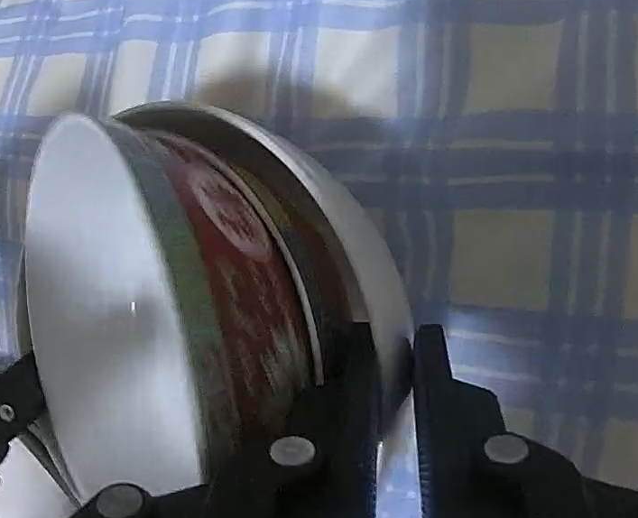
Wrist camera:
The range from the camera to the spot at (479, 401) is 10 centimeters.
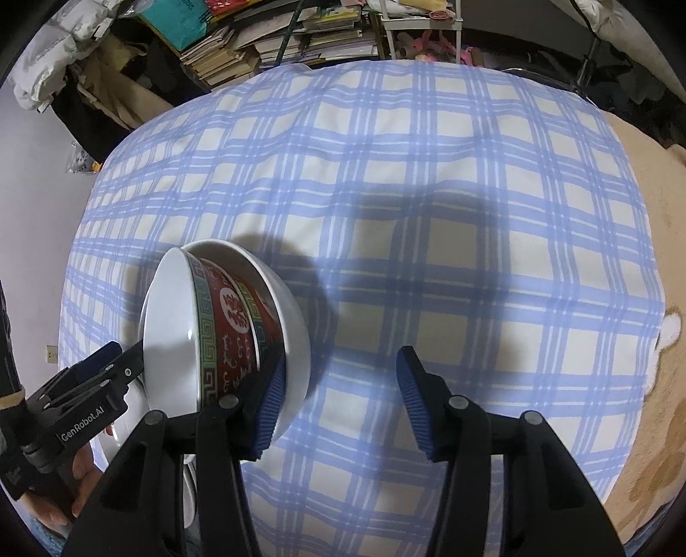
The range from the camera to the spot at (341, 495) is 14 centimeters.
